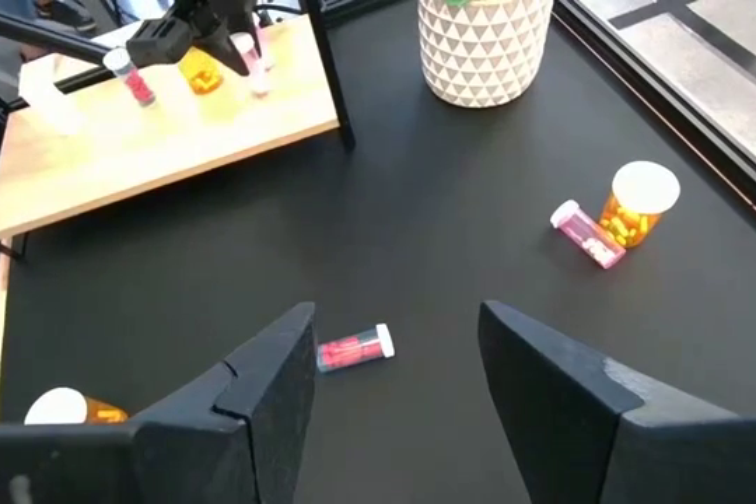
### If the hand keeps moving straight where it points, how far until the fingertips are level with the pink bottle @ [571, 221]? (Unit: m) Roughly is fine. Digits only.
0.29

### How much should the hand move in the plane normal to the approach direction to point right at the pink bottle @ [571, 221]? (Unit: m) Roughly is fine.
right by 0.17, down by 0.06

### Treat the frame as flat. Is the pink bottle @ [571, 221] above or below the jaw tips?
above

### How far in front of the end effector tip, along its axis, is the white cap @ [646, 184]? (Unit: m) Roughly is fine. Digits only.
0.25

